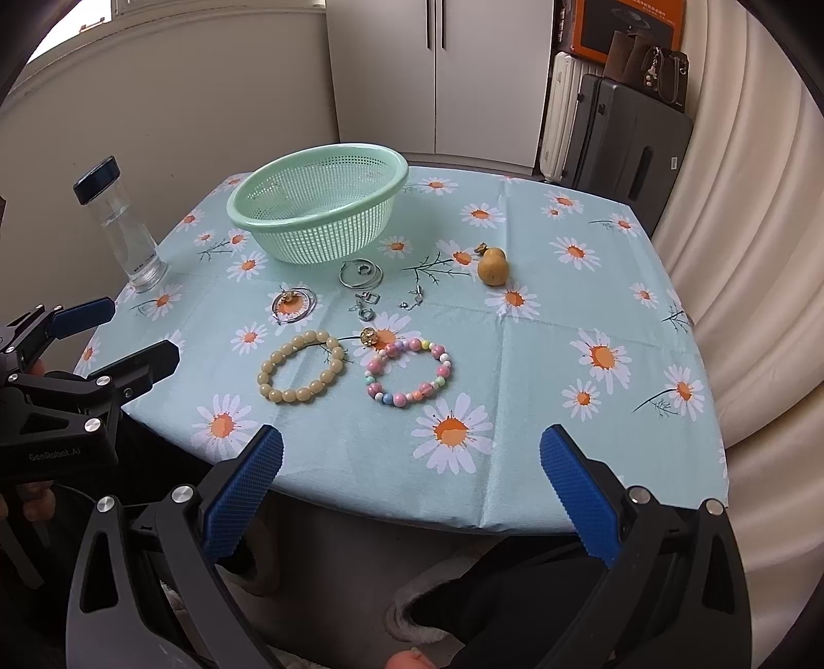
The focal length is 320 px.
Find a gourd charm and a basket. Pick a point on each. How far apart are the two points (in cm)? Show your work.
Gourd charm: pixel (493, 268), depth ≈ 28.6 cm
Basket: pixel (315, 205), depth ≈ 40.8 cm
Offset across the image ≈ 24.7 cm
Depth offset = 40.8 − 28.6 = 12.2 cm
Total distance = √(offset across the image² + depth offset²) = √(24.7² + 12.2²) = 27.5 cm
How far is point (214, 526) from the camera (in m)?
0.059
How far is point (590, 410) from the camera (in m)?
0.224
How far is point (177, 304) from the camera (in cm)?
31.2
